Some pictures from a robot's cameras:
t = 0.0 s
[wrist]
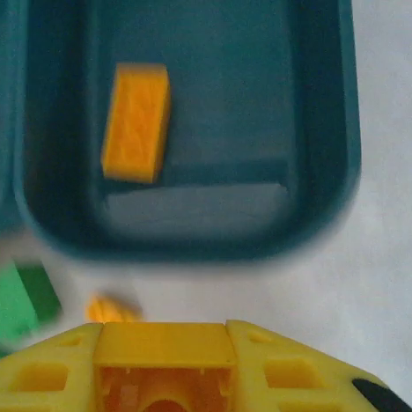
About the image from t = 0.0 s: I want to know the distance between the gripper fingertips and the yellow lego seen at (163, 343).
Roughly 20 mm.
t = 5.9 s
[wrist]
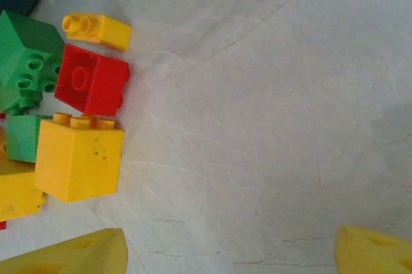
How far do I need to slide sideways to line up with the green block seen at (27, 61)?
120 mm to the left, approximately.
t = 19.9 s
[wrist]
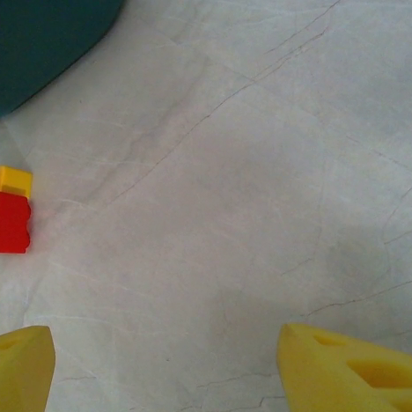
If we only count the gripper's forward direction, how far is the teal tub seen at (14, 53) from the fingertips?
Roughly 111 mm ahead of the tips.
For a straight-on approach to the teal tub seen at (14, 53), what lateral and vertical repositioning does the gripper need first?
It needs 70 mm to the left and 68 mm up.
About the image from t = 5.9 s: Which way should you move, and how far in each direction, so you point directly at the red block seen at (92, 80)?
Roughly 69 mm to the left and 29 mm up.
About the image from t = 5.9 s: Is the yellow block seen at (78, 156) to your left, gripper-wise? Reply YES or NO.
YES
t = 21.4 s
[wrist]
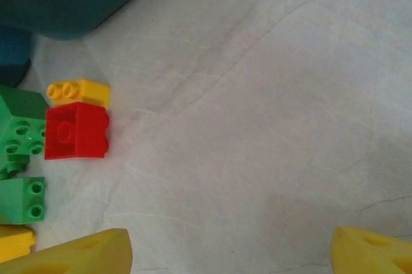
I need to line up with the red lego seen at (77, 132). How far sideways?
That's 84 mm to the left.
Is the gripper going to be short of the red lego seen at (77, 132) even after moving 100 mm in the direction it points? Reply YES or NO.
NO
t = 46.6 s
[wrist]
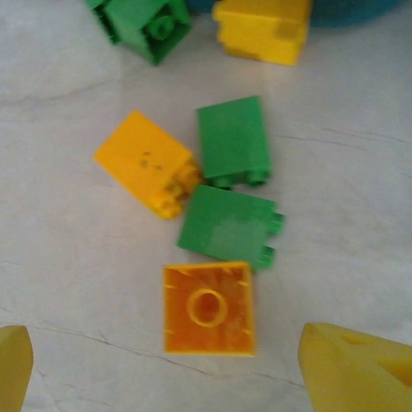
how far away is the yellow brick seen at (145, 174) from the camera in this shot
Its depth is about 155 mm.
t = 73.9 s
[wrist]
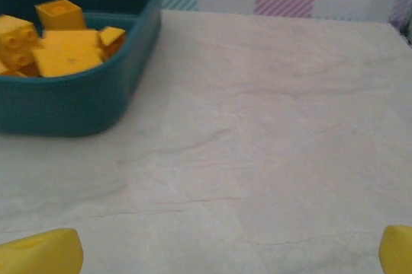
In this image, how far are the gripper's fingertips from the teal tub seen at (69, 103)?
170 mm away.
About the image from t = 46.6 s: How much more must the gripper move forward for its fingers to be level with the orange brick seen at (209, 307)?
About 33 mm, forward only.
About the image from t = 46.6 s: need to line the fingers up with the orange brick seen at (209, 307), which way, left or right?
The orange brick seen at (209, 307)? right.
